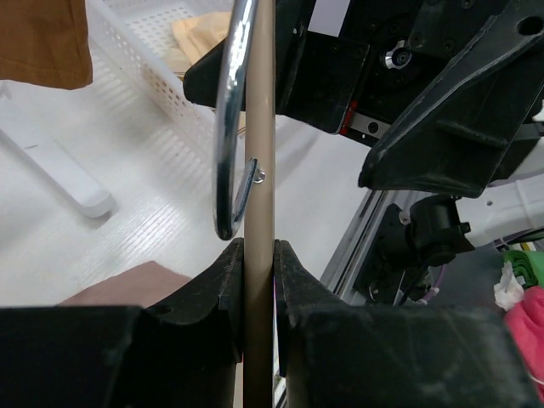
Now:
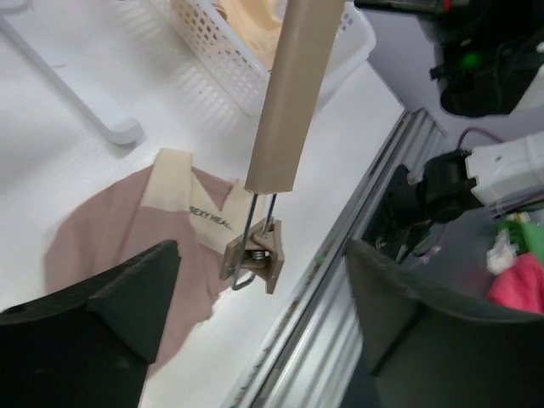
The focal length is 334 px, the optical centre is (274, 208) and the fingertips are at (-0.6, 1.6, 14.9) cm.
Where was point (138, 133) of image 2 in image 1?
[111, 204]
